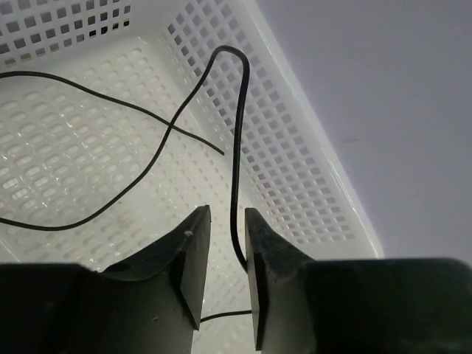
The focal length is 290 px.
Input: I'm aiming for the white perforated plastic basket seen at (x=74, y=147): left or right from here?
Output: left
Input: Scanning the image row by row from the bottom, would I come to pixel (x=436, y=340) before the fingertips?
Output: yes
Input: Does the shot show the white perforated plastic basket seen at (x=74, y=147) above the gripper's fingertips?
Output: yes
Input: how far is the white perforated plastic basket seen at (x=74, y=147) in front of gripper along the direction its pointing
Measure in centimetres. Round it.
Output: ~8 cm
